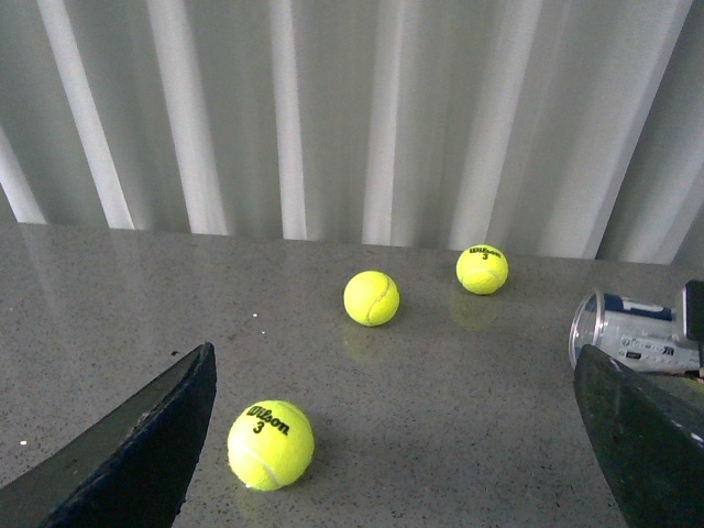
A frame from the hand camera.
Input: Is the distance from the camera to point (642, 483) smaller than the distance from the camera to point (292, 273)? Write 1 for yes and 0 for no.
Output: 1
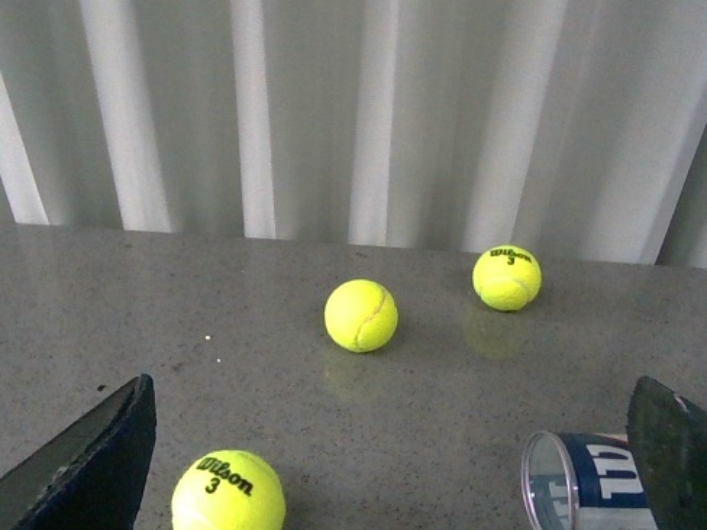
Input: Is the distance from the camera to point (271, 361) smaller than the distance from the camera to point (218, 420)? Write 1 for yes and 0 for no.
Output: 0
